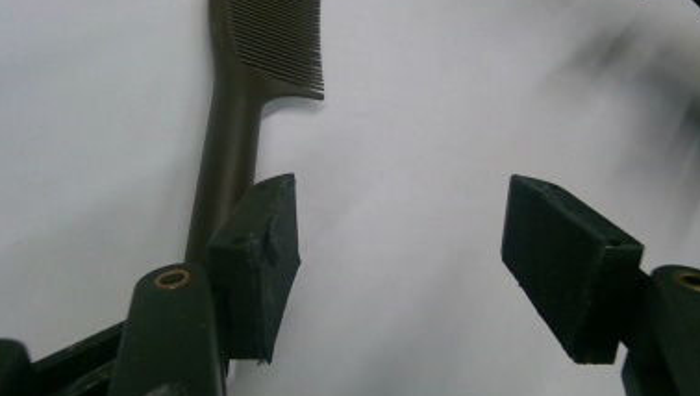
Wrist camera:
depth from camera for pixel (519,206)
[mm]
98 millimetres
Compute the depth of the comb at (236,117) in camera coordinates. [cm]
15.0 centimetres
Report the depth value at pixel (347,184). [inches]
6.7 inches
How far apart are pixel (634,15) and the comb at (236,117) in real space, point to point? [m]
0.363 metres
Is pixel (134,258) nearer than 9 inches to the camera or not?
Yes
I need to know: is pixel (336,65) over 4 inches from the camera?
Yes
